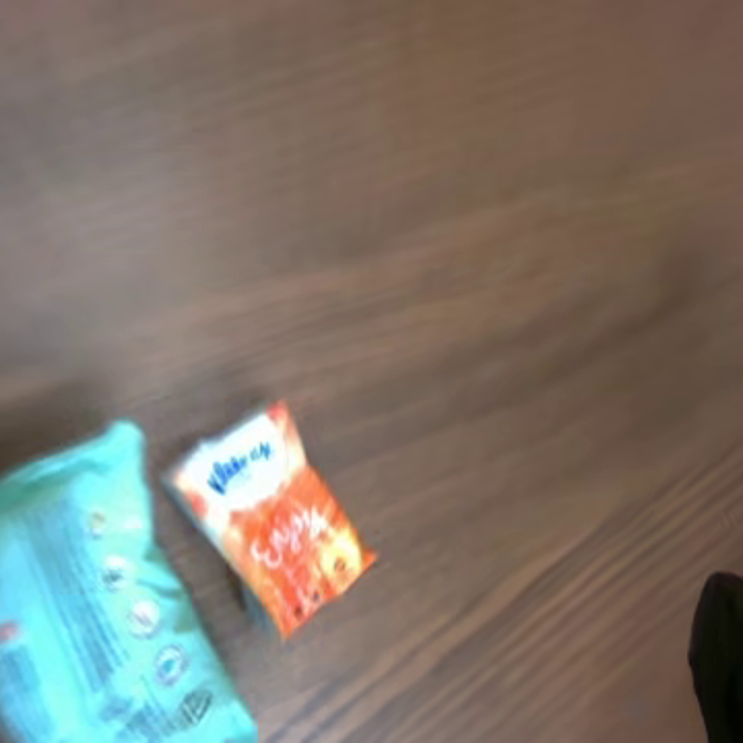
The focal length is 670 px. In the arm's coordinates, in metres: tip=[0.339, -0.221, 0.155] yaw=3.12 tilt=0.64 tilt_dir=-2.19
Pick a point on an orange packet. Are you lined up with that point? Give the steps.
Orange packet: at (248, 486)
Where the gripper would land if lowered vertically: (155, 494)
Error right in the picture ≈ 0.031 m
Error up in the picture ≈ 0.003 m
Picture right, in the arm's axes = (cos(yaw), sin(yaw)) = (cos(3.12), sin(3.12)) = (-1.000, 0.022)
Picture up, in the arm's axes = (-sin(yaw), cos(yaw)) = (-0.022, -1.000)
Move = error right · picture right + error up · picture up = 0.031 · (-1.000, 0.022) + 0.003 · (-0.022, -1.000) = (-0.031, -0.002) m
Target = tip + move = (0.339, -0.221) + (-0.031, -0.002) = (0.308, -0.223) m
Distance to move = √((-0.031)² + (-0.002)²) = 0.031 m
Lined up (within 0.02 m)? 0.031 ≥ 0.02, so no
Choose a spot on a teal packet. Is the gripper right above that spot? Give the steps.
Teal packet: at (102, 669)
Where the gripper would land if lowered vertically: (155, 494)
Error right in the picture ≈ -0.017 m
Error up in the picture ≈ -0.054 m
Picture right, in the arm's axes = (cos(yaw), sin(yaw)) = (cos(3.12), sin(3.12)) = (-1.000, 0.022)
Picture up, in the arm's axes = (-sin(yaw), cos(yaw)) = (-0.022, -1.000)
Move = error right · picture right + error up · picture up = -0.017 · (-1.000, 0.022) + (-0.054) · (-0.022, -1.000) = (0.018, 0.054) m
Target = tip + move = (0.339, -0.221) + (0.018, 0.054) = (0.357, -0.167) m
Distance to move = √(0.018² + 0.054²) = 0.057 m
Lined up (within 0.02 m)? 0.057 ≥ 0.02, so no
